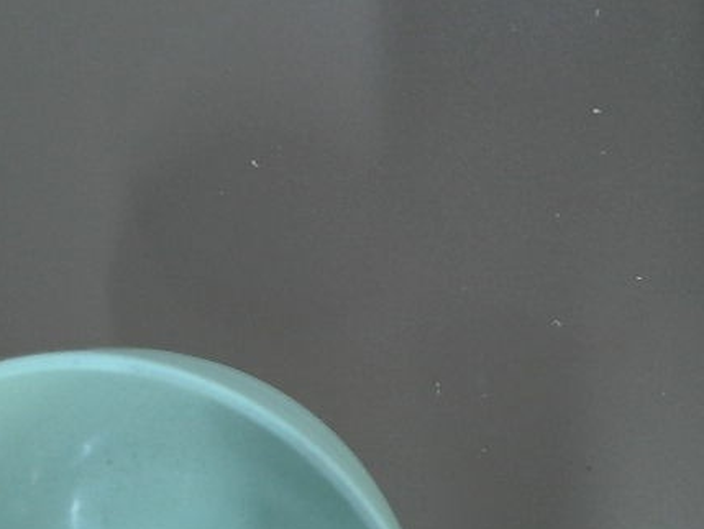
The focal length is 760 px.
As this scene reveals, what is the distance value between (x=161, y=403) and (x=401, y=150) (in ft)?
0.478

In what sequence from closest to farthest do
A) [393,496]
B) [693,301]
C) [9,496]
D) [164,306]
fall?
1. [9,496]
2. [693,301]
3. [393,496]
4. [164,306]

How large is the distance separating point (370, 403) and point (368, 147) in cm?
10.3

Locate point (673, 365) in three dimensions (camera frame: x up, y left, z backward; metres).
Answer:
(-0.038, -0.119, -0.280)

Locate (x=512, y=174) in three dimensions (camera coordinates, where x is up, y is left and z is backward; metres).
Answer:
(0.035, -0.062, -0.292)

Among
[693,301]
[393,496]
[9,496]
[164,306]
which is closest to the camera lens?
[9,496]

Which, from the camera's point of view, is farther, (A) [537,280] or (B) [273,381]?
(B) [273,381]

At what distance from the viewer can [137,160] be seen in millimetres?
325

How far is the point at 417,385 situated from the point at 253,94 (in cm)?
13.6

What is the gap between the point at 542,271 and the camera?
290 mm

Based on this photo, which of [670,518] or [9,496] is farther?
[670,518]

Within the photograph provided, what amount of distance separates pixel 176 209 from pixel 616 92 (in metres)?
0.182

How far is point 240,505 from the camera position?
8.38 inches

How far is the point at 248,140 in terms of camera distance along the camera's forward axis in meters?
0.315

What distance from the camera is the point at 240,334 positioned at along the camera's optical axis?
31.5cm

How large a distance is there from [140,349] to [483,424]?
0.481 feet

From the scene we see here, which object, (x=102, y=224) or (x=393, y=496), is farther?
(x=102, y=224)

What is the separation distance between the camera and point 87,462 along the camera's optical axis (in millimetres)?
208

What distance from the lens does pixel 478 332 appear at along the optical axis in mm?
295

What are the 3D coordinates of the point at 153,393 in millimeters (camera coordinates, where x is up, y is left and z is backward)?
(-34, 53, -203)

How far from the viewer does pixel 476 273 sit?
295 millimetres

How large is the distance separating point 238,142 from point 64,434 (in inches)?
5.95

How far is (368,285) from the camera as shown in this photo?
0.998 ft
